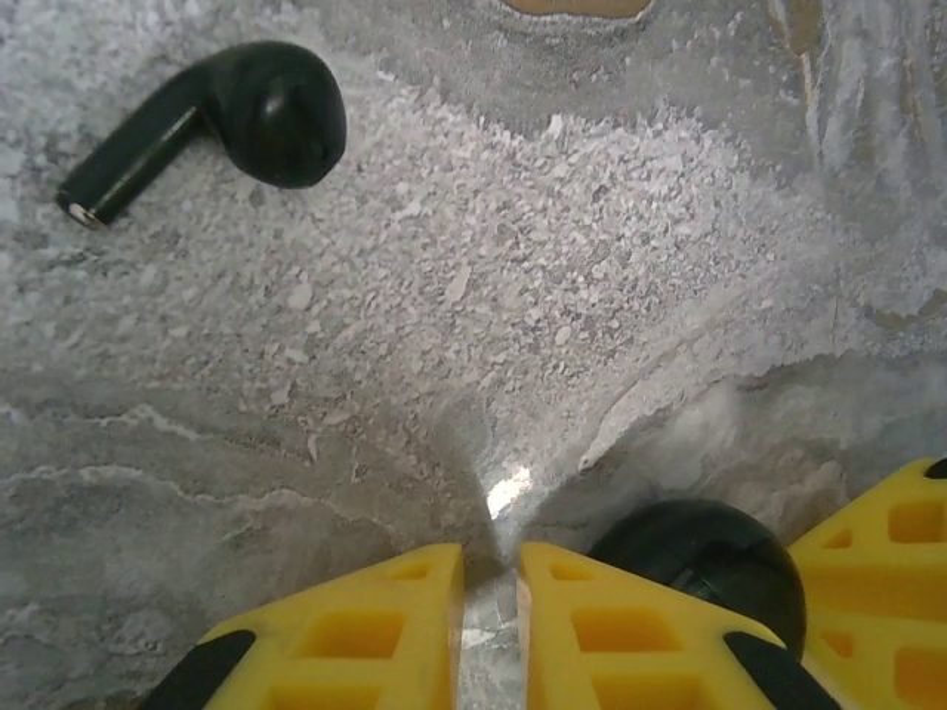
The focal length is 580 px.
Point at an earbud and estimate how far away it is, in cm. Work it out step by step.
Position in the image: (264, 96)
Opposite edges: (95, 150), (342, 102)
Size in the image = √((342 - 95)² + (150 - 102)²) = 252 px
Actual size ≈ 2.8 cm
Depth = focal length × actual size / size in the image = 580 × 2.8 / 252 = 6.4 cm
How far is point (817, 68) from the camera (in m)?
0.113
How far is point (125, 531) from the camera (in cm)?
7.3
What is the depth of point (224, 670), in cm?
5.6
